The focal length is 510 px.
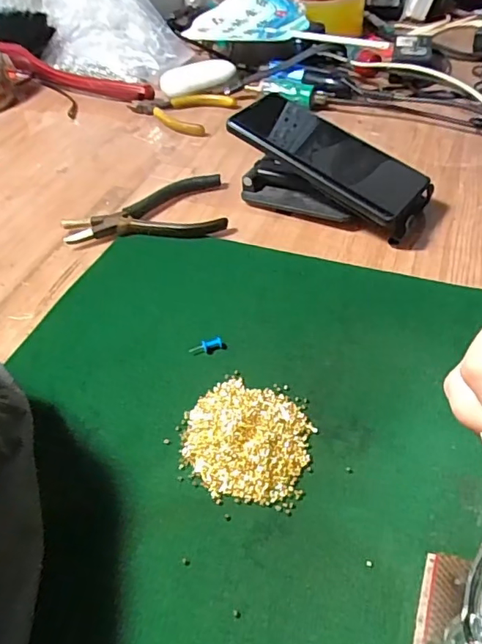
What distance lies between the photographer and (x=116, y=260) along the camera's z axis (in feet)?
1.393

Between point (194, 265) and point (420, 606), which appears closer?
point (420, 606)

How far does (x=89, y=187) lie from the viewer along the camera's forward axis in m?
0.500

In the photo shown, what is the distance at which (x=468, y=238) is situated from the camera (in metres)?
0.412

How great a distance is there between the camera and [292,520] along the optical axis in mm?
266

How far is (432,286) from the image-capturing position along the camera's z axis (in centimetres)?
37.7

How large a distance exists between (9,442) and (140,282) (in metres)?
0.176

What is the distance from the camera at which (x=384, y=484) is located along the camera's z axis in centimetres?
27.6

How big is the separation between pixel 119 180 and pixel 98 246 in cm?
10.4

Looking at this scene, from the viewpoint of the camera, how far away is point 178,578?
0.825 feet

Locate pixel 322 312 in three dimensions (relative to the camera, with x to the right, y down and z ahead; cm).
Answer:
(5.9, -0.7, 37.0)

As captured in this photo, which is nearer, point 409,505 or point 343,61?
point 409,505

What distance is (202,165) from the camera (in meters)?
0.517

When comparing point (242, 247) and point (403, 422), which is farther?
point (242, 247)

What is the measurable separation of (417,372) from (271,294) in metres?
0.120

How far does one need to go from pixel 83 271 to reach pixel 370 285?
0.227 metres

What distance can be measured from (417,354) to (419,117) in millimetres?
327

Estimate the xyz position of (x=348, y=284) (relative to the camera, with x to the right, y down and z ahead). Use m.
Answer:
(0.080, -0.028, 0.385)

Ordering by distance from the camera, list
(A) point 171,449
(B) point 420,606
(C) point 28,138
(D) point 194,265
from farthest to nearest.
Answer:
(C) point 28,138, (D) point 194,265, (A) point 171,449, (B) point 420,606

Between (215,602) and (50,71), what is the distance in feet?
2.174

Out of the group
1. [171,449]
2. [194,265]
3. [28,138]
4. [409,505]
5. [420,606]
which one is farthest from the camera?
[28,138]

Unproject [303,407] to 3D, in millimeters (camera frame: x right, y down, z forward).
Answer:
(38, 52, 311)

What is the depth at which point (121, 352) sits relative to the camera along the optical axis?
358mm
